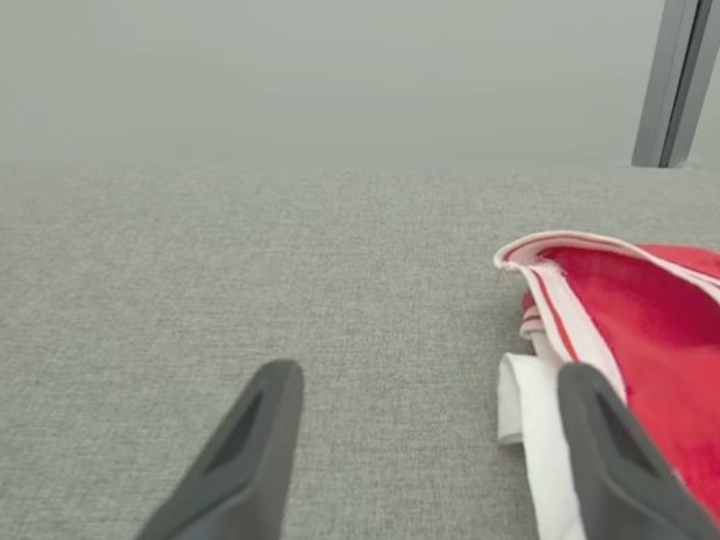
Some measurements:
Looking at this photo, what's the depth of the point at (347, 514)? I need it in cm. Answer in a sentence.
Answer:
The point at (347, 514) lies at roughly 18 cm from the camera.
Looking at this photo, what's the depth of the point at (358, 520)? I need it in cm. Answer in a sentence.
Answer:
The point at (358, 520) lies at roughly 18 cm from the camera.
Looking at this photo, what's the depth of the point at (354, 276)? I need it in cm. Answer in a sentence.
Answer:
The point at (354, 276) lies at roughly 29 cm from the camera.
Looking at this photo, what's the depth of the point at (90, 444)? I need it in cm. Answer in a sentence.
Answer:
The point at (90, 444) lies at roughly 21 cm from the camera.
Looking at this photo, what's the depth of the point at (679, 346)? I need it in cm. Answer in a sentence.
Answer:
The point at (679, 346) lies at roughly 18 cm from the camera.
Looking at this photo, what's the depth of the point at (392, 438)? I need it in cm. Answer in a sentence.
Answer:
The point at (392, 438) lies at roughly 20 cm from the camera.
